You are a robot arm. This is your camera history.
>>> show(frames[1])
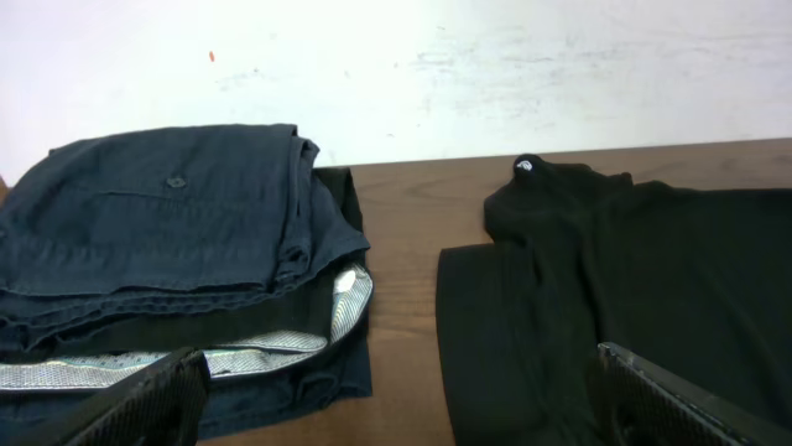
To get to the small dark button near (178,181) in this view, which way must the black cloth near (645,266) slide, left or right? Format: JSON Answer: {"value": "left"}
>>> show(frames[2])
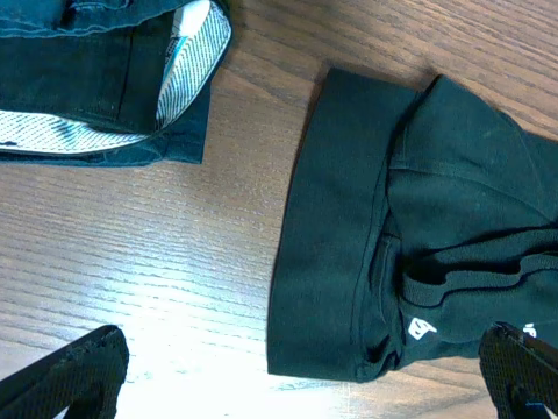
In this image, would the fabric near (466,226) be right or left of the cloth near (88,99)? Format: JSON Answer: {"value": "right"}
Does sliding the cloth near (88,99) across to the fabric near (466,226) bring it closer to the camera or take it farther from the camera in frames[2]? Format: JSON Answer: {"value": "farther"}
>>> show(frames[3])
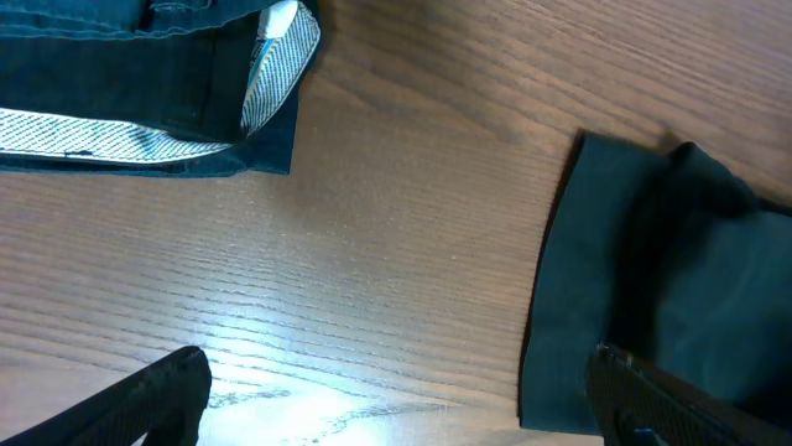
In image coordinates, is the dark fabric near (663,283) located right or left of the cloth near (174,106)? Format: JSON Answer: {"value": "right"}
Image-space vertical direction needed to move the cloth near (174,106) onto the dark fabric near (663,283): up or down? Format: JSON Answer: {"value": "down"}
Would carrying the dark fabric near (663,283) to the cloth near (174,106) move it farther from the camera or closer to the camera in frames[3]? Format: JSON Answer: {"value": "closer"}
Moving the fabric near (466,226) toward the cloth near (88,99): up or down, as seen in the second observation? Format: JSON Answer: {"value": "up"}
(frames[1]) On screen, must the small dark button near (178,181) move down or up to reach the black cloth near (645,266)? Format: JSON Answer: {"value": "down"}
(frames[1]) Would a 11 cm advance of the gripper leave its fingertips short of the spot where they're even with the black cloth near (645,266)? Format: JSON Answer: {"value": true}
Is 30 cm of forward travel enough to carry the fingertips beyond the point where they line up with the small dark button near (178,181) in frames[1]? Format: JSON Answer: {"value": true}
